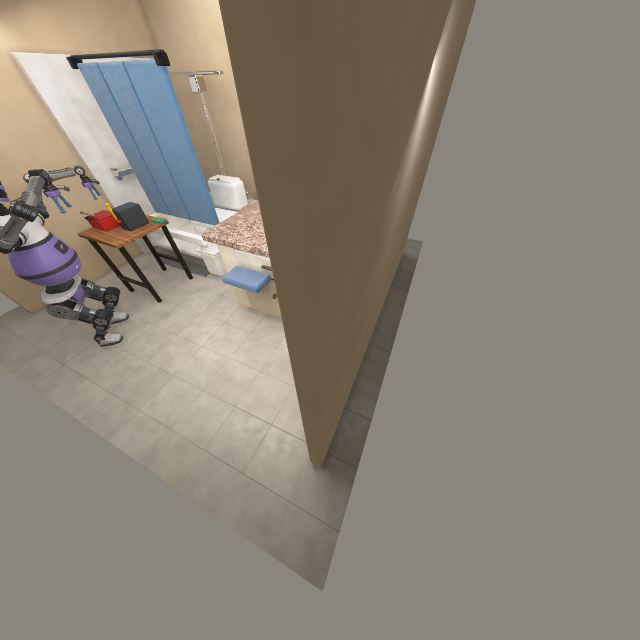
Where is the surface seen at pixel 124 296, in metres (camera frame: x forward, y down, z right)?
(2.798, -0.292, -2.426)

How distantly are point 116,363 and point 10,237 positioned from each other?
1183mm

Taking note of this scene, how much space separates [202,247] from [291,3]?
310.2 centimetres

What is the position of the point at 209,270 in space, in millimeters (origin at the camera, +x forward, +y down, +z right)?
(3025, -664, -1482)

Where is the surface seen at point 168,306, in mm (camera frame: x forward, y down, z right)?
(2667, -160, -1792)

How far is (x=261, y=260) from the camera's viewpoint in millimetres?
1975

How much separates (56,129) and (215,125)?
173.1cm

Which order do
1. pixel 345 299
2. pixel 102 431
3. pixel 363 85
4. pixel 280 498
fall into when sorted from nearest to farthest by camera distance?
pixel 363 85 → pixel 345 299 → pixel 280 498 → pixel 102 431

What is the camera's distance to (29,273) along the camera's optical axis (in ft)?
5.438

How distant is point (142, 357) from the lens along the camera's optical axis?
218.4 cm

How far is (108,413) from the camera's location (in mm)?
1823

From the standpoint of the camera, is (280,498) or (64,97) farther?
(64,97)

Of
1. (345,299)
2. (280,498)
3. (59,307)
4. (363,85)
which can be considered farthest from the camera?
(59,307)

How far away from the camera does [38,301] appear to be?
261.4 cm

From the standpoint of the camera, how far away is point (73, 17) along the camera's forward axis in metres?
2.252

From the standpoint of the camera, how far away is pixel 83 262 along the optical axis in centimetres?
287.3

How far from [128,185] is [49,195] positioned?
74.70 inches

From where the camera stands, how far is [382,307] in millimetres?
2616

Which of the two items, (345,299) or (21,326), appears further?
(21,326)

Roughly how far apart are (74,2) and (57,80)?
783 millimetres

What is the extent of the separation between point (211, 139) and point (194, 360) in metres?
3.387

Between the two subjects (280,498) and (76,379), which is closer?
(280,498)

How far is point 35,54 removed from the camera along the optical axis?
2087 millimetres
